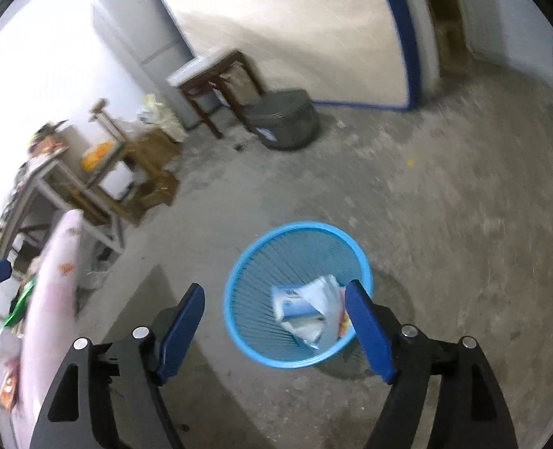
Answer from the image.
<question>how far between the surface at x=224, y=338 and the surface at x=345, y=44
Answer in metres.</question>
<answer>1.170 metres</answer>
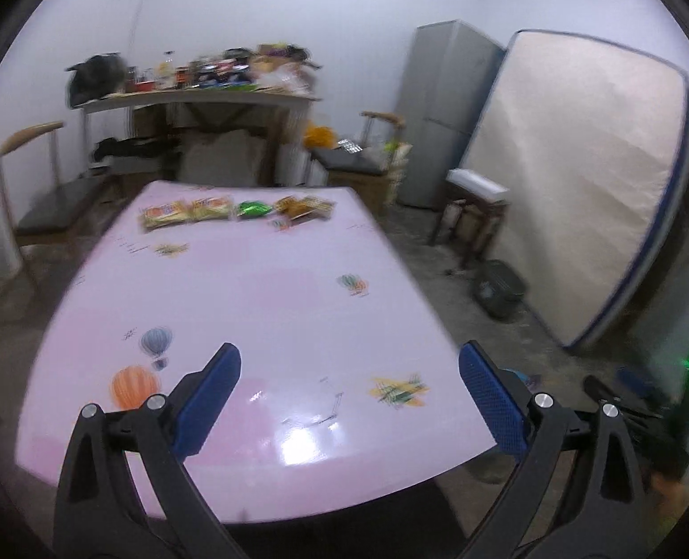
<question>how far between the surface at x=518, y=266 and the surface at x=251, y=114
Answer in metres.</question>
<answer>2.063 metres</answer>
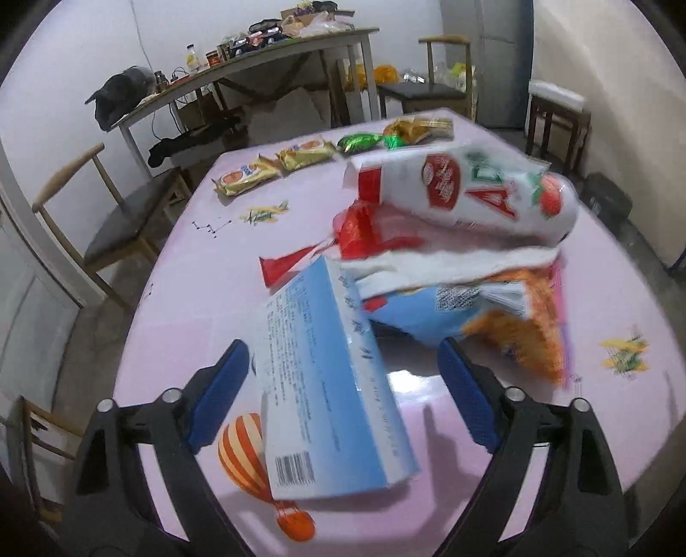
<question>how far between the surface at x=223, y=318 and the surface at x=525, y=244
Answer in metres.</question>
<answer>0.278 metres</answer>
